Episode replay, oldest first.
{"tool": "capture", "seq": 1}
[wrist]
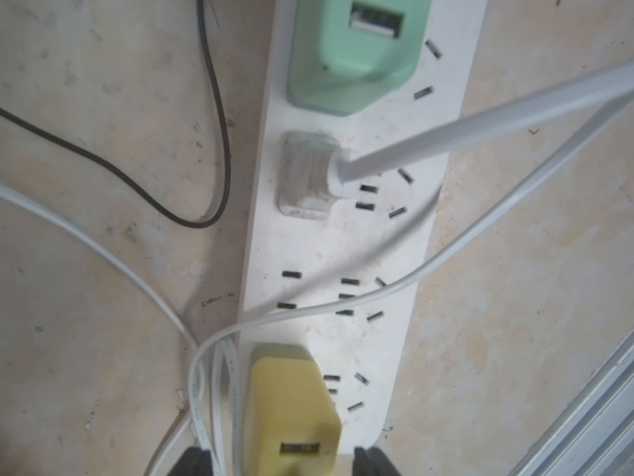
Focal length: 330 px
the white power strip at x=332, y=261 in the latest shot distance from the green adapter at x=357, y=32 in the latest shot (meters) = 0.07
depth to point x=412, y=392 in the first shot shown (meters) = 0.19
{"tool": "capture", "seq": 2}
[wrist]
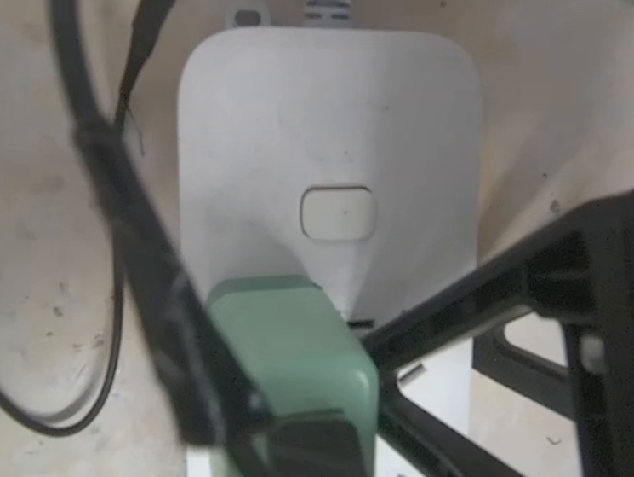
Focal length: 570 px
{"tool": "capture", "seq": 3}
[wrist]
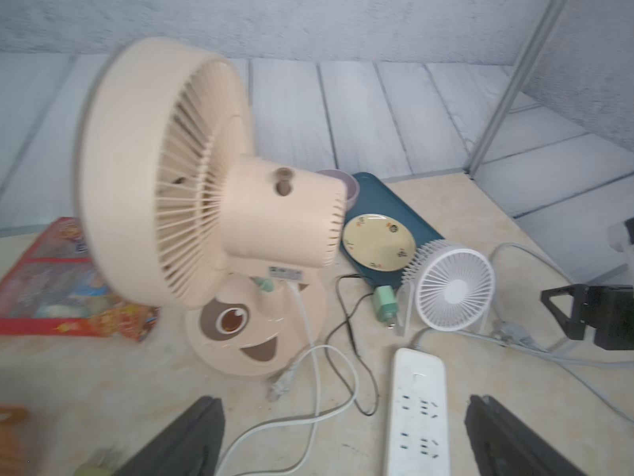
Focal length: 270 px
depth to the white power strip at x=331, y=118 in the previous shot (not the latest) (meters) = 0.12
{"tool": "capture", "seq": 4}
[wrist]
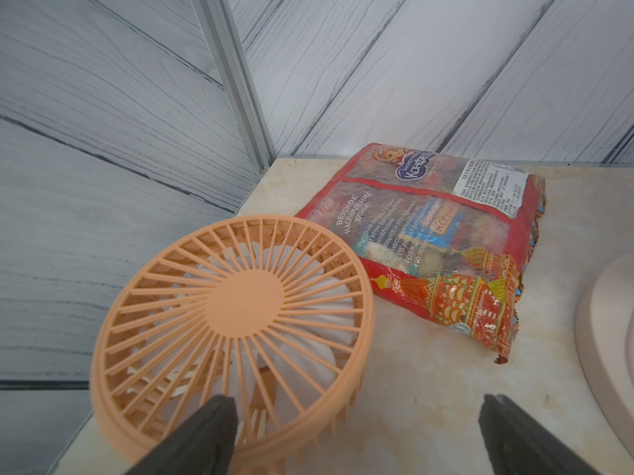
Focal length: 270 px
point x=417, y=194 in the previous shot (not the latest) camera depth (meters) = 0.65
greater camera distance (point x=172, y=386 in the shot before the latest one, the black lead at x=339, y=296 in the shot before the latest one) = black lead at x=339, y=296 in the shot before the latest one
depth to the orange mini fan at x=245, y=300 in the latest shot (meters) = 0.15
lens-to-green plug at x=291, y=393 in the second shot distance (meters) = 0.09
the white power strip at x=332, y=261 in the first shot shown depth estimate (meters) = 0.12
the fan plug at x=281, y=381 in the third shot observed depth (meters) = 0.36
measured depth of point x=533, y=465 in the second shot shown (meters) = 0.20
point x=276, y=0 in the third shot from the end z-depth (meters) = 0.14
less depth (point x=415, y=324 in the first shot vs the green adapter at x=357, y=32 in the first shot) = green adapter at x=357, y=32 in the first shot
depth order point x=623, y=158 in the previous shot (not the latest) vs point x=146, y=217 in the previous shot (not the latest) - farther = point x=623, y=158 in the previous shot (not the latest)
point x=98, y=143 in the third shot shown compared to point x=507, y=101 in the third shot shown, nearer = point x=98, y=143 in the third shot shown
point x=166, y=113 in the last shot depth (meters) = 0.32
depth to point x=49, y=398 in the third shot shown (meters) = 0.32
